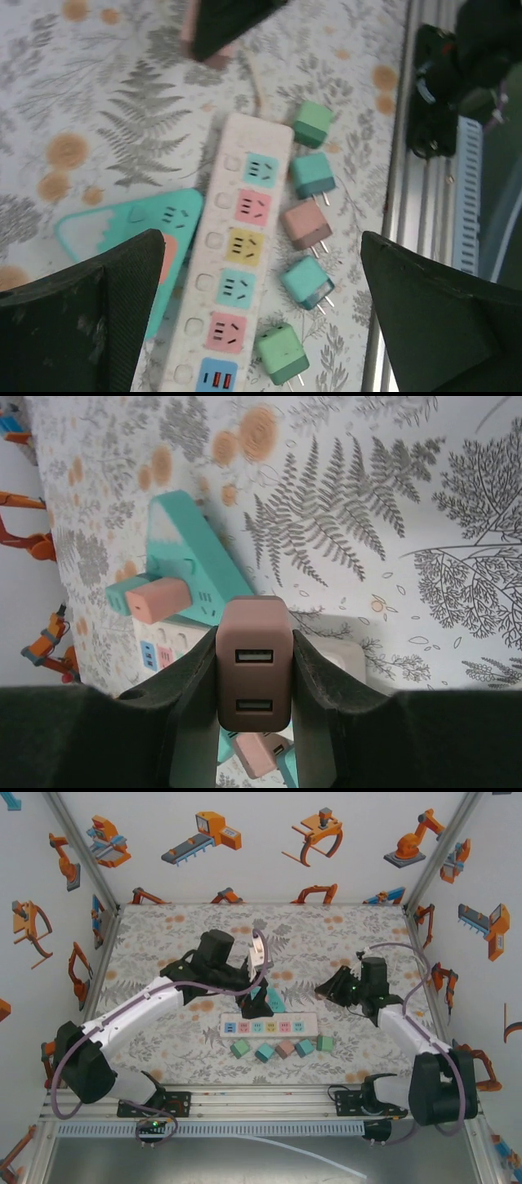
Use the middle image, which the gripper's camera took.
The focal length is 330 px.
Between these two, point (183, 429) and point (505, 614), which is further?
point (183, 429)

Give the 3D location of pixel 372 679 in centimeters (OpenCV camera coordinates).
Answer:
(7.6, 6.0, 22.4)

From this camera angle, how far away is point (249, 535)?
0.929ft

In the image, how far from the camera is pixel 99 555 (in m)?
0.534

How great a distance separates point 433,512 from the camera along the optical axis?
0.589ft

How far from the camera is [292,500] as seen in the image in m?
0.244

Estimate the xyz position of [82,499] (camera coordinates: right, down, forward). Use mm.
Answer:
(-297, -154, 542)

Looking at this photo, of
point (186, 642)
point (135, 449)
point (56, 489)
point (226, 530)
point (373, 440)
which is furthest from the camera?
point (56, 489)

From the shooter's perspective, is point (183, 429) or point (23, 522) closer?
point (183, 429)

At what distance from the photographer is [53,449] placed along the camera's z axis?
1.971 feet

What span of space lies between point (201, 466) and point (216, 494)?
1.31 inches

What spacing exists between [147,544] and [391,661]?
0.792 ft

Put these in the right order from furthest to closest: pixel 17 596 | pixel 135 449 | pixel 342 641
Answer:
pixel 17 596, pixel 135 449, pixel 342 641

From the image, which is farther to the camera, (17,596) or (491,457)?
(17,596)

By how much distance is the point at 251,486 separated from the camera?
0.887 ft

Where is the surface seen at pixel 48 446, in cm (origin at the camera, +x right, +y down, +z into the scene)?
(-40.3, -27.5, 61.7)

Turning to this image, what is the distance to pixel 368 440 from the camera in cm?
19.7

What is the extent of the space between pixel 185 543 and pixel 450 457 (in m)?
0.196

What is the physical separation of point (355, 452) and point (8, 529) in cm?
79.5

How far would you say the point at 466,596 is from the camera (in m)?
0.175

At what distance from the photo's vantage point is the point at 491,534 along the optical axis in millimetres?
163

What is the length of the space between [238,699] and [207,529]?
204mm

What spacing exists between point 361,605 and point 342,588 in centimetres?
1.8
